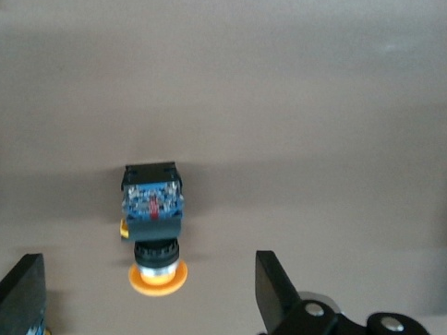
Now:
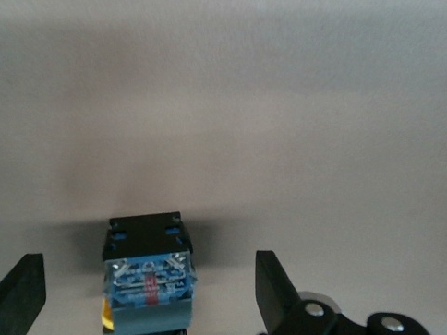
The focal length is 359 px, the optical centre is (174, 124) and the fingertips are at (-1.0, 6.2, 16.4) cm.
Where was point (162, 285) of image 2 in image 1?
[161, 205]
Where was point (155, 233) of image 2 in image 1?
[157, 172]
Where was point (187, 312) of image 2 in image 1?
[177, 226]
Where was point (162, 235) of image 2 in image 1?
[161, 173]
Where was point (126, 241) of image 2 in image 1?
[137, 176]
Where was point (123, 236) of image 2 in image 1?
[135, 174]
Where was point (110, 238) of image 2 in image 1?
[126, 175]
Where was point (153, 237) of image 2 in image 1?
[156, 174]
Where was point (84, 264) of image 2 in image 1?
[108, 198]
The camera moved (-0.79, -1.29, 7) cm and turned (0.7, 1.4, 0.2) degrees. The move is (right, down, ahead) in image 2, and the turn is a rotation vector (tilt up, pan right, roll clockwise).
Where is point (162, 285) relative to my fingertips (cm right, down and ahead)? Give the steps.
Same point in image 1: (161, 205)
Lens distortion: small
Corrected for the turn = (161, 205) rotated by (-0.7, -1.4, -0.2) degrees = (152, 210)
Shift in y = 210 - 285 = -75 px
Pixels from centre = 210 - 124 = 86 px
Depth = (focal length × move down - pixels from centre × move ahead) / shift = (359 × (-1.29) - 86 × 7) / (-75) = (-463.11 - 602) / (-75) = -1065.11 / (-75) = 14.2 cm
Right of the camera = (x - centre x) × depth / focal length = (162 - 174) × 14.2 / 359 = -0.5 cm
Down from the camera = (y - centre y) × depth / focal length = (285 - 124) × 14.2 / 359 = 6.4 cm
From the fingertips = (right, down, depth) - fingertips = (-0.5, 6.4, 14.2) - (-1.0, 6.2, 16.4) = (0.5, 0.2, -2.2) cm
Between the fingers? yes
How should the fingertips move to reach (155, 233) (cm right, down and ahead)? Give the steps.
Same point in image 1: (157, 172)
Lens distortion: small
Corrected for the turn = (157, 172) rotated by (-0.7, -1.4, -0.2) degrees = (148, 177)
Shift in y = 177 - 233 = -56 px
Pixels from centre = 177 - 124 = 53 px
Depth = (focal length × move down - pixels from centre × move ahead) / shift = (359 × (-1.29) - 53 × 7) / (-56) = (-463.11 - 371) / (-56) = -834.11 / (-56) = 14.9 cm
Right of the camera = (x - centre x) × depth / focal length = (155 - 174) × 14.9 / 359 = -0.8 cm
Down from the camera = (y - centre y) × depth / focal length = (233 - 124) × 14.9 / 359 = 4.5 cm
From the fingertips = (right, down, depth) - fingertips = (-0.8, 4.5, 14.9) - (-1.0, 6.2, 16.4) = (0.2, -1.7, -1.5) cm
Between the fingers? no
